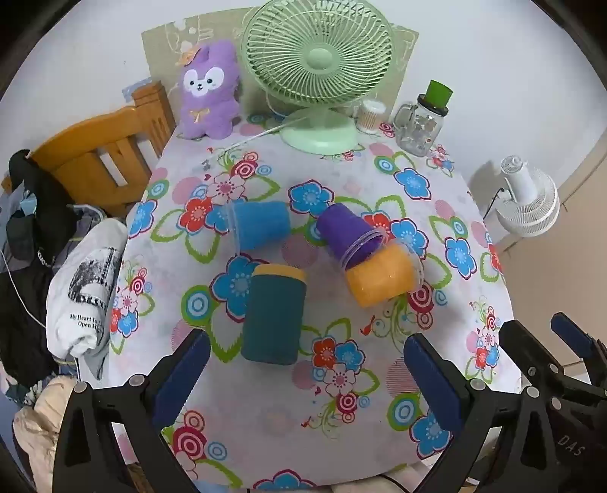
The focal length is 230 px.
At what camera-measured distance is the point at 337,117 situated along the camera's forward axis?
463mm

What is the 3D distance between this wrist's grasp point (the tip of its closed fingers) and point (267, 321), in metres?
0.121

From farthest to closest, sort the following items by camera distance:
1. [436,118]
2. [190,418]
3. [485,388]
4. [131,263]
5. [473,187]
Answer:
[473,187]
[436,118]
[131,263]
[190,418]
[485,388]

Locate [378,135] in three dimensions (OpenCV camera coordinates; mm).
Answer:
(176, -311, 484)

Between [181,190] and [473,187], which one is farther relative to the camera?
[473,187]

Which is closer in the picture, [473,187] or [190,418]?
[190,418]

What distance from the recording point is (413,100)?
451 millimetres

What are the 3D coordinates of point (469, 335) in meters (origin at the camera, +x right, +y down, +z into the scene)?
(0.269, 0.117, 0.300)

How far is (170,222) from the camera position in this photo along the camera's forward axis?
0.341 meters

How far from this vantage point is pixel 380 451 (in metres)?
0.225

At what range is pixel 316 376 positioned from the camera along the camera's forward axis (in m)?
0.267

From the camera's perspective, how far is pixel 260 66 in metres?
0.245

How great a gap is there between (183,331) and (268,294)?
0.138 meters

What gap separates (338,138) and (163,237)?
385 millimetres

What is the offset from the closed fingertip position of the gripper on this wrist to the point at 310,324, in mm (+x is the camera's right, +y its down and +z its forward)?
(7, 44, 164)

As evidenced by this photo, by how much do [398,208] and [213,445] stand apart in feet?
1.551

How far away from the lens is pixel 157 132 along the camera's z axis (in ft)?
1.409

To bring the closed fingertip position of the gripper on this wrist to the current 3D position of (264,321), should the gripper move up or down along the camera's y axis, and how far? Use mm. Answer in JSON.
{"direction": "down", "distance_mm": 27}

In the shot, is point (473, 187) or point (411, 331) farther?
point (473, 187)

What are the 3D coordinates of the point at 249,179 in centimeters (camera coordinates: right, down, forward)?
(-10.0, -15.0, 38.8)

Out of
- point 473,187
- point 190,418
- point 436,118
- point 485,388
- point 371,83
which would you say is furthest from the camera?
point 473,187

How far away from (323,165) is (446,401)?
42.6cm

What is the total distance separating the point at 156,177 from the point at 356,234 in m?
0.403

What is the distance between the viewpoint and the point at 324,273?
32.6cm

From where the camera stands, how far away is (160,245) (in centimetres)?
32.2

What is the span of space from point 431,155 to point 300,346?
1.755ft

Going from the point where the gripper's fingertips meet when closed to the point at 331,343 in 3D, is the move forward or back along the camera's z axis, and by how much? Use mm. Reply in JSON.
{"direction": "forward", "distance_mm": 156}
